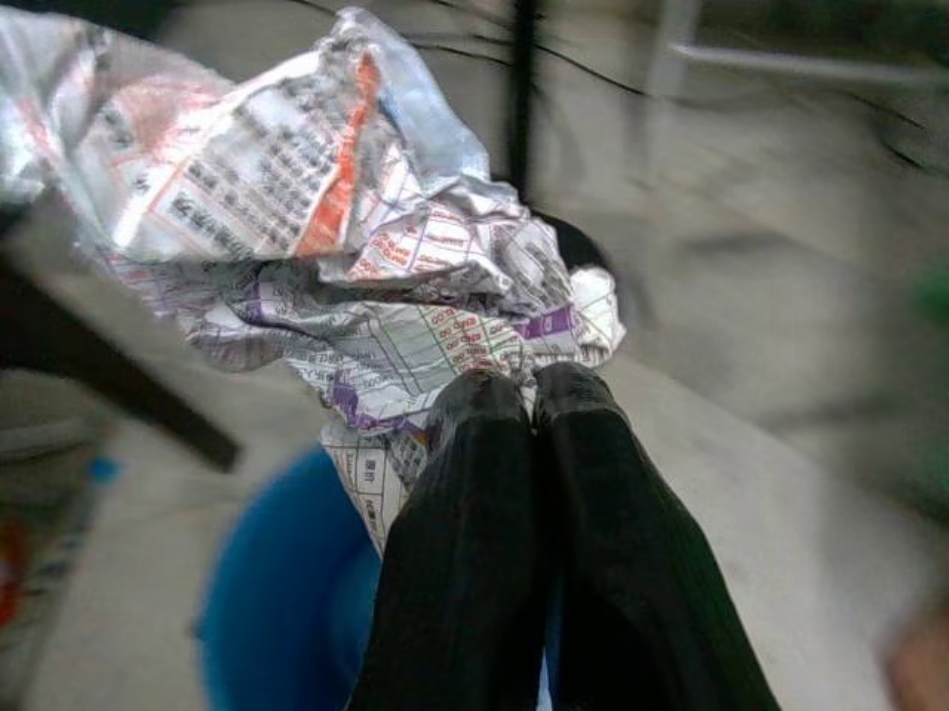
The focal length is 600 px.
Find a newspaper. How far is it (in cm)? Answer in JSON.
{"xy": [307, 214], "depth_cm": 10.2}
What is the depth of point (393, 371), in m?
0.113
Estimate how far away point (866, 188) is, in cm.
90.5
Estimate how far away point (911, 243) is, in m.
0.864
